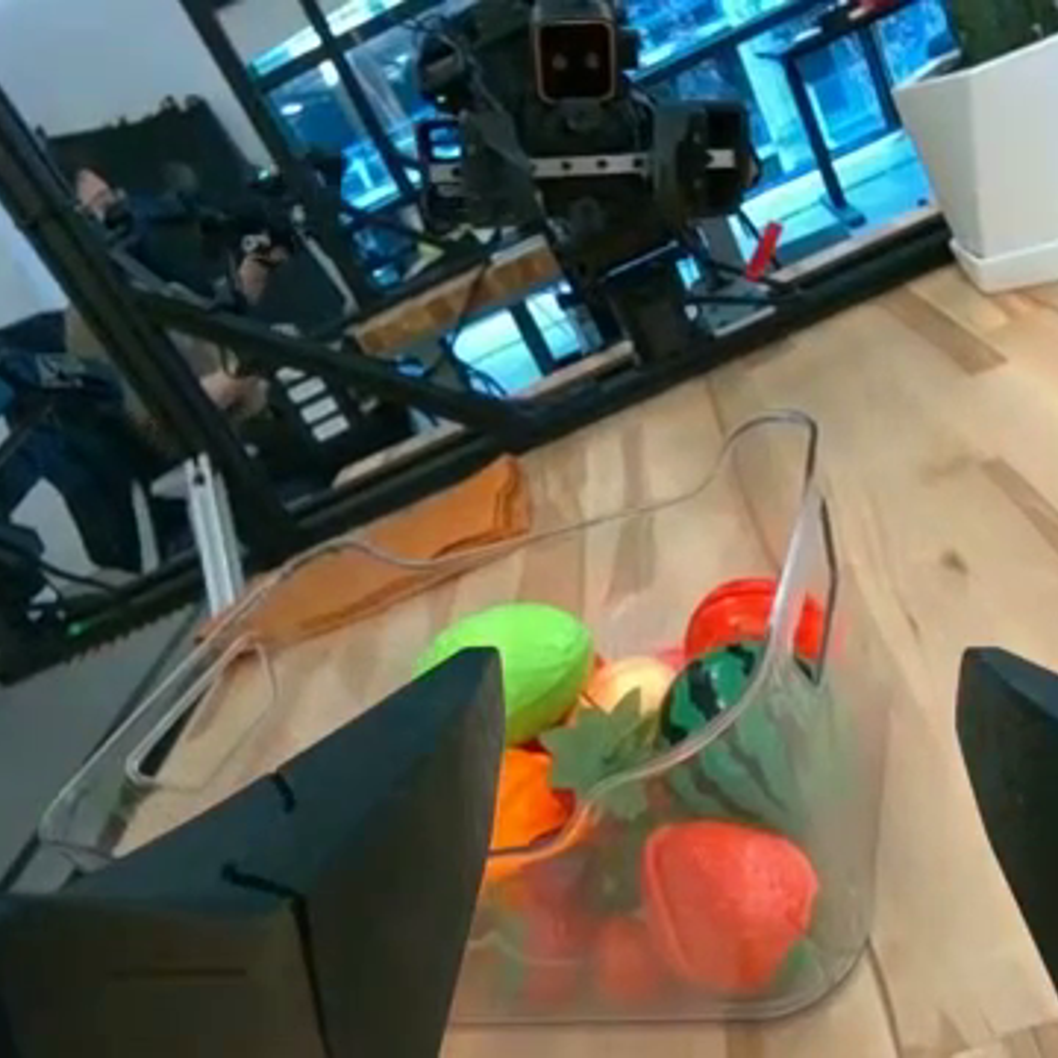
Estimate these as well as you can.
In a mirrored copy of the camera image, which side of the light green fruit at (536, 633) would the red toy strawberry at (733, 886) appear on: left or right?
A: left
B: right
A
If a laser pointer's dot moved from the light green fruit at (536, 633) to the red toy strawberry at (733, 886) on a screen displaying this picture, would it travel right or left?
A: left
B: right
B
